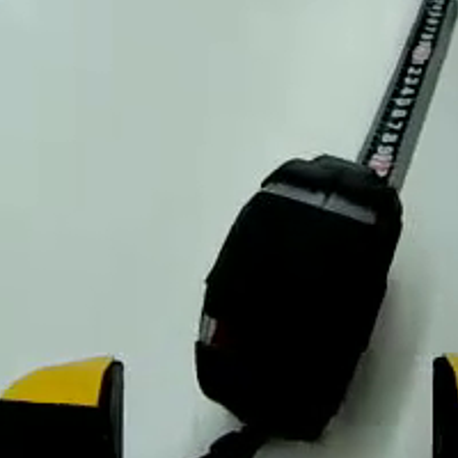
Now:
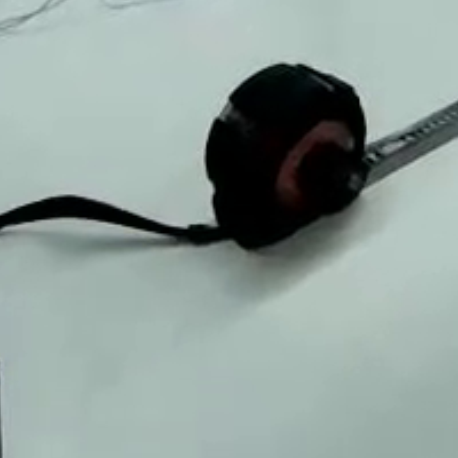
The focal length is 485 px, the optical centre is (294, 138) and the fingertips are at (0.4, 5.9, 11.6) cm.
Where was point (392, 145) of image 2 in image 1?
[379, 159]
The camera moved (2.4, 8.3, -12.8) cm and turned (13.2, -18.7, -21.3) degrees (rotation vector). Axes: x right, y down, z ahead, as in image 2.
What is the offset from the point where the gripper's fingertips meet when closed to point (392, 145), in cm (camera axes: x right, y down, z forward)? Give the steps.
Same point in image 1: (379, 159)
Lens distortion: small
Without the rotation = (379, 159) rotated by (-13.2, 18.7, 21.3) degrees = (525, 350)
Shift in y = 350 − 145 = 205 px
Pixels from centre = 350 − 138 = 212 px
Depth = (focal length × move down − pixels from centre × move ahead) / shift = (485 × 8.3 − 212 × (-12.8)) / 205 = (4025.5 − (-2713.6)) / 205 = 6739.1 / 205 = 32.9 cm
Right of the camera ≈ 6.8 cm
Down from the camera ≈ 0.5 cm
From the fingertips = (right, down, depth) − fingertips = (6.8, 0.5, 32.9) − (0.4, 5.9, 11.6) = (6.4, -5.4, 21.3) cm
Is that point where the fingertips would close? no
